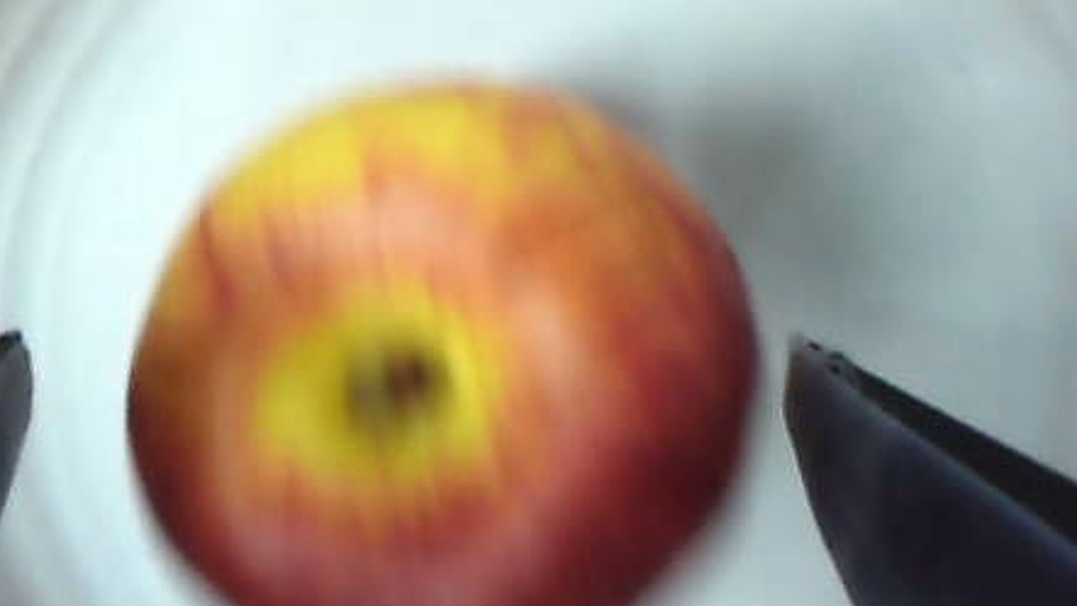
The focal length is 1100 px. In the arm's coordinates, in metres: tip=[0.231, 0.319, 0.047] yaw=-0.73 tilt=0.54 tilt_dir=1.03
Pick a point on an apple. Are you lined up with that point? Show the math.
Apple: at (444, 368)
Where the gripper would land: (432, 364)
Error right in the picture ≈ 0.005 m
Error up in the picture ≈ 0.000 m
Picture right, in the arm's axes = (cos(yaw), sin(yaw)) = (cos(-0.73), sin(-0.73)) = (0.745, -0.667)
Picture up, in the arm's axes = (-sin(yaw), cos(yaw)) = (0.667, 0.745)
Move = error right · picture right + error up · picture up = 0.005 · (0.745, -0.667) + 0.000 · (0.667, 0.745) = (0.004, -0.003) m
New position = tip + move = (0.231, 0.319) + (0.004, -0.003) = (0.235, 0.316) m
Distance to move = √(0.004² + (-0.003)²) = 0.005 m
Lined up (within 0.02 m)? 0.005 < 0.02, so yes
